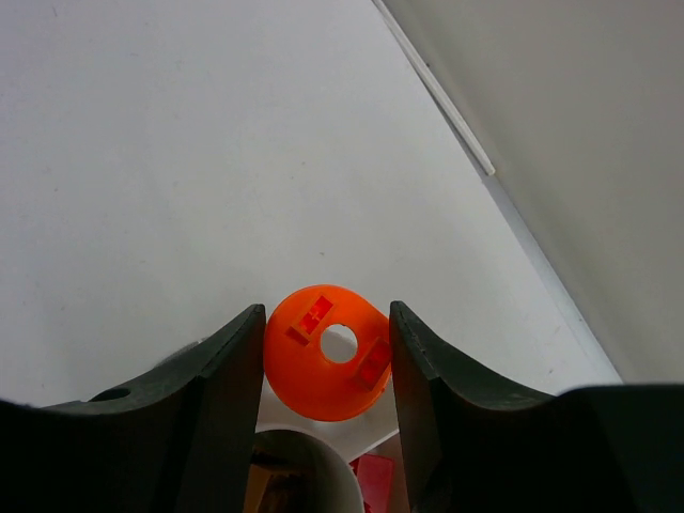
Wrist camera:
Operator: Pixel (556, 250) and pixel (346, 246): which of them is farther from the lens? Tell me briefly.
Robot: The more distant is pixel (556, 250).
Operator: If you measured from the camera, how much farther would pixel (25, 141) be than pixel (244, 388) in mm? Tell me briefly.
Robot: Roughly 171 millimeters farther from the camera.
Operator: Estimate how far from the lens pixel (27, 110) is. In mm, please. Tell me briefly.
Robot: I'd estimate 289 millimeters.
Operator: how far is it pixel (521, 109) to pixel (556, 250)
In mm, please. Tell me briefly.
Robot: I'd say 125 millimeters.
